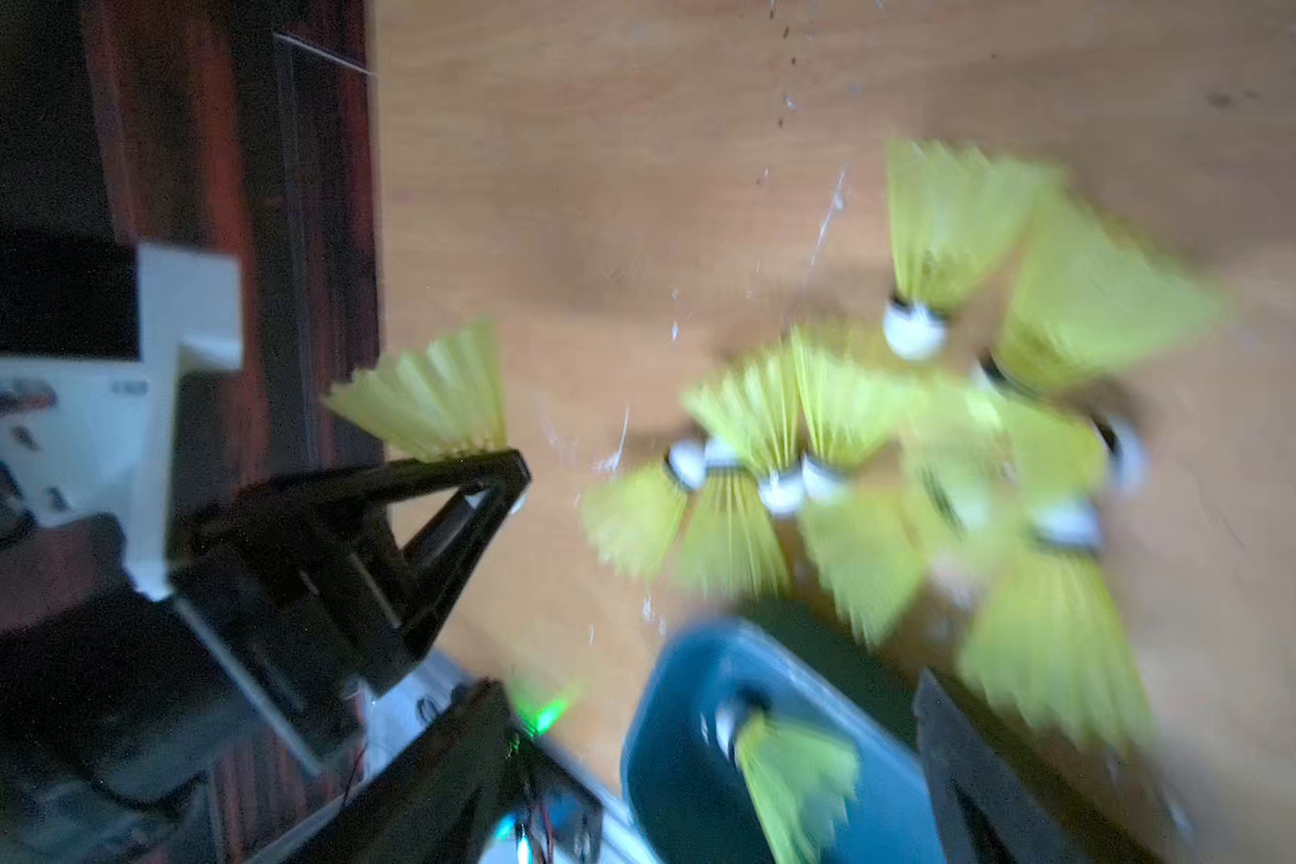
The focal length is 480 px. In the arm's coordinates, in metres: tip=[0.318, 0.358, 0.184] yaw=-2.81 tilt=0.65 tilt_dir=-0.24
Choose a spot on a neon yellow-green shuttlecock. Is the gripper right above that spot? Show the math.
Neon yellow-green shuttlecock: pixel (799, 766)
Where the gripper would land: (875, 510)
Error right in the picture ≈ -0.035 m
Error up in the picture ≈ -0.144 m
Picture right, in the arm's axes = (cos(yaw), sin(yaw)) = (cos(-2.81), sin(-2.81)) = (-0.946, -0.326)
Picture up, in the arm's axes = (-sin(yaw), cos(yaw)) = (0.326, -0.946)
Move = error right × picture right + error up × picture up = -0.035 × (-0.946, -0.326) + (-0.144) × (0.326, -0.946) = (-0.014, 0.148) m
New position = tip + move = (0.318, 0.358) + (-0.014, 0.148) = (0.304, 0.506) m
Length of the move = √((-0.014)² + 0.148²) = 0.149 m
Lined up (within 0.02 m)? 0.149 ≥ 0.02, so no
